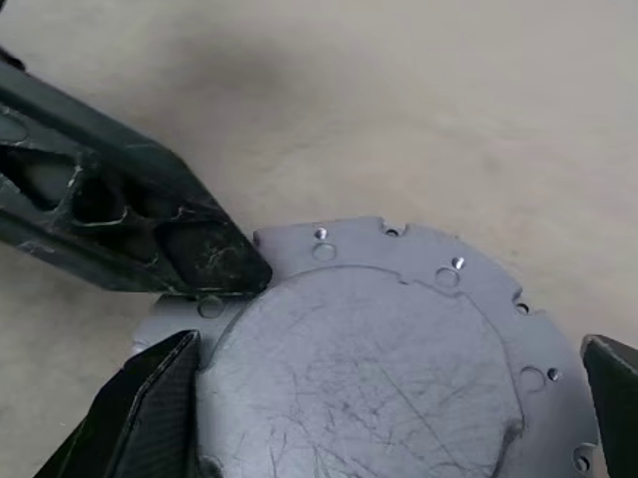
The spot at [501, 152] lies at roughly 18.4cm from the camera.
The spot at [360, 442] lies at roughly 8.7cm from the camera.
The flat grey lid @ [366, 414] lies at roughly 9.0cm from the camera.
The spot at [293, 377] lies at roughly 9.4cm from the camera.
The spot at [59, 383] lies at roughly 12.9cm from the camera.
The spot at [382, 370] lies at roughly 9.4cm from the camera.
